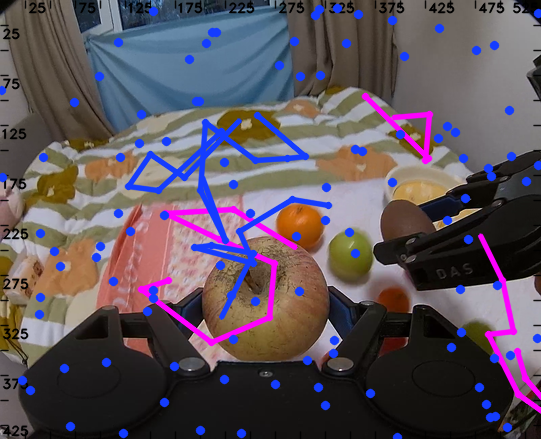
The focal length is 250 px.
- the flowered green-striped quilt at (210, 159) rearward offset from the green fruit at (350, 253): 0.539 m
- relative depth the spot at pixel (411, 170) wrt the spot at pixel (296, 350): 0.271 m
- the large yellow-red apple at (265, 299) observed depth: 0.113 m
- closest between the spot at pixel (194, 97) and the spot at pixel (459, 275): the spot at pixel (459, 275)
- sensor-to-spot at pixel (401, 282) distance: 0.268 m
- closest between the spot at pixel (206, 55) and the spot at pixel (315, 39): the spot at pixel (315, 39)
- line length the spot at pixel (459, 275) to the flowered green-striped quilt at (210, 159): 0.801 m
